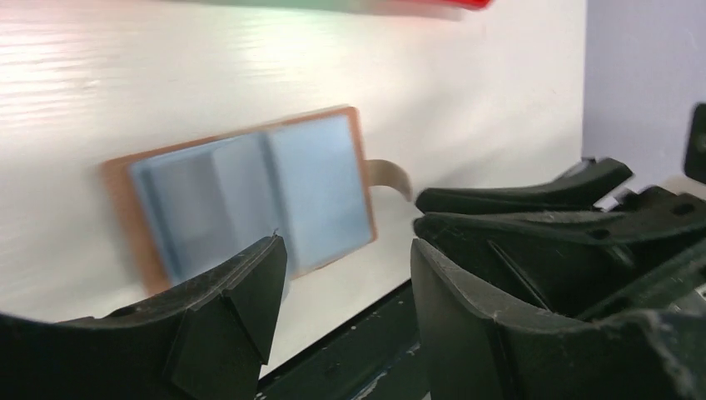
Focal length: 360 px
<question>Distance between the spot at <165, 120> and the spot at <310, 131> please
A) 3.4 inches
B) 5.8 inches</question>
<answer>A</answer>
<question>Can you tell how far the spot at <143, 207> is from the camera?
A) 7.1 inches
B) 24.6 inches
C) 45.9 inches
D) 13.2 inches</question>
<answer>A</answer>
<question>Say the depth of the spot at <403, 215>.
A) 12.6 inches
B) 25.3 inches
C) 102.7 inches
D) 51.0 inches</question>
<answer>A</answer>
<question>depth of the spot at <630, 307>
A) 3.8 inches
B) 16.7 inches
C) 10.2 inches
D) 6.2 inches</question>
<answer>D</answer>
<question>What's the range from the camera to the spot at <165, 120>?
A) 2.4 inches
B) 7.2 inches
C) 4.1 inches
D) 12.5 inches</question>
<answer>B</answer>
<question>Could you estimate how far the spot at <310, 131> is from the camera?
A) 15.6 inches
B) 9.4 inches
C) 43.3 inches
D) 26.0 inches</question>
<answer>B</answer>
